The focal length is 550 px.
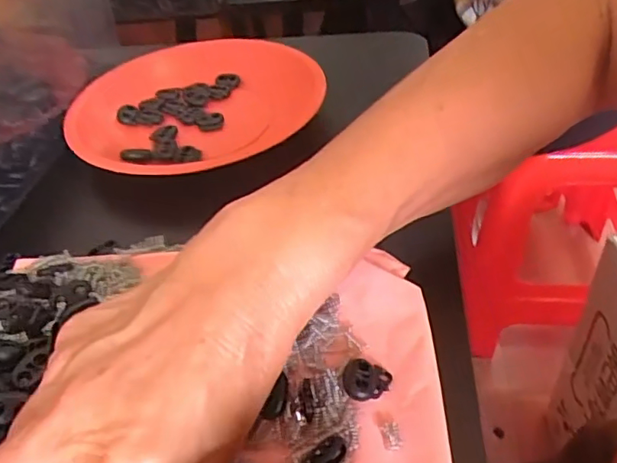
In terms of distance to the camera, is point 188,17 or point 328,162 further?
point 188,17

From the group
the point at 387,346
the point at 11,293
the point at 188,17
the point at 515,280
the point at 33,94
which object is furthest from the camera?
the point at 515,280

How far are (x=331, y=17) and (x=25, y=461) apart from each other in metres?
0.566

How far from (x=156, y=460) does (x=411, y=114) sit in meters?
0.170

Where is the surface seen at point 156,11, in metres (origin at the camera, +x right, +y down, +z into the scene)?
(-0.169, -0.244, 0.608)

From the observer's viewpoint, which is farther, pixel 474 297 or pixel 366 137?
pixel 474 297

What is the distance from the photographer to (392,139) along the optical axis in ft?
0.776

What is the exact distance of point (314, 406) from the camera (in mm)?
239

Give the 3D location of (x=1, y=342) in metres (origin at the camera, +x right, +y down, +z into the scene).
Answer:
(-0.147, 0.053, 0.262)

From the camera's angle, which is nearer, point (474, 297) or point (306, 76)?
point (306, 76)

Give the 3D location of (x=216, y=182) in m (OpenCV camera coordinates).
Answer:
(-0.060, -0.032, 0.359)

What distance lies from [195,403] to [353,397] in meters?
0.084

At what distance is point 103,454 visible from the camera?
16.5 cm

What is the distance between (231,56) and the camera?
0.480 metres

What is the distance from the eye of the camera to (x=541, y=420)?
3.158 feet

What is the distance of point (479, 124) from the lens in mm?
241

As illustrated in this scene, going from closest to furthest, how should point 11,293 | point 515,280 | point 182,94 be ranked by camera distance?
point 11,293, point 182,94, point 515,280

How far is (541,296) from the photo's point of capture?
98.2 centimetres

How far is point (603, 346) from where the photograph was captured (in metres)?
0.734

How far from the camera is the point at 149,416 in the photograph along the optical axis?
171 mm

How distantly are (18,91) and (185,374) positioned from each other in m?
0.312

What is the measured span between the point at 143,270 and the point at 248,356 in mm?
144

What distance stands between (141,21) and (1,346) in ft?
1.517
